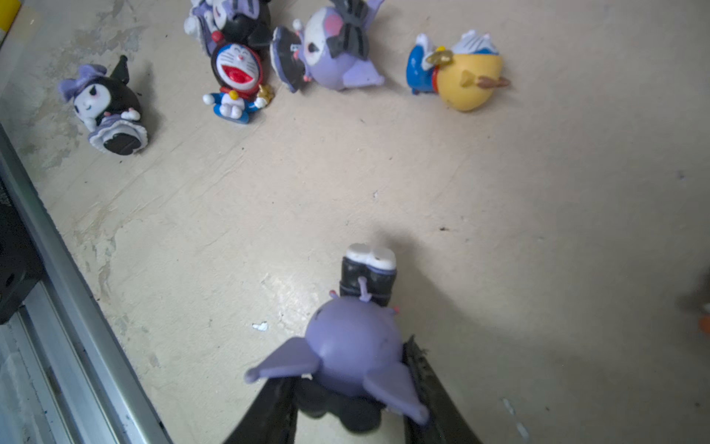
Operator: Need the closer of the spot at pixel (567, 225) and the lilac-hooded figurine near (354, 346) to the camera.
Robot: The lilac-hooded figurine near (354, 346).
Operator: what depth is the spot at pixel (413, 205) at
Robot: 13.0cm.
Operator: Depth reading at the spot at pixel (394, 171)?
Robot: 13.6cm.
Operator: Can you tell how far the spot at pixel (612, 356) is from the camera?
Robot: 10.0cm.
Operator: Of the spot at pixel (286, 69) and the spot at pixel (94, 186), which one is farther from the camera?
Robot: The spot at pixel (94, 186).
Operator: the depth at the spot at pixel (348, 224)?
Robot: 13.8cm.
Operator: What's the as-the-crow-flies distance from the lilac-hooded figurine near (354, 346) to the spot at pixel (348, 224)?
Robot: 6.8cm.
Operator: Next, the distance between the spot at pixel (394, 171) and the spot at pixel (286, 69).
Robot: 8.1cm.
